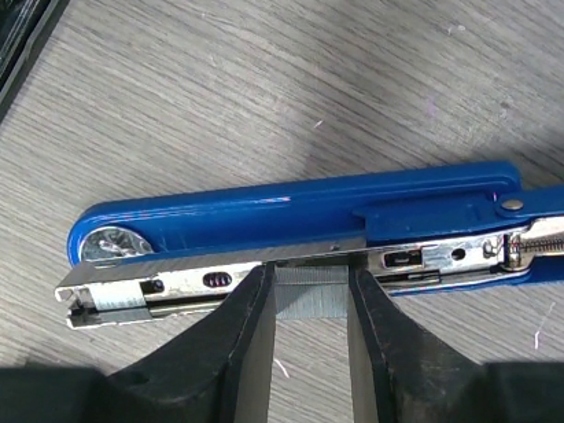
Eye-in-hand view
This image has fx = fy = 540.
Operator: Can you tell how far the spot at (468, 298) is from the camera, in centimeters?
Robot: 18.5 cm
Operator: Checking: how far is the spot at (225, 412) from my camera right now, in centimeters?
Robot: 7.2 cm
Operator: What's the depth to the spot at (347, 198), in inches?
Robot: 6.6 in
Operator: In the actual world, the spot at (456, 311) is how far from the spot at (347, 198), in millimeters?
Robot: 61 mm
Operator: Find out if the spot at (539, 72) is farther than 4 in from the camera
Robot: Yes
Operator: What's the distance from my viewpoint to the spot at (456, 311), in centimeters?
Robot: 18.7 cm
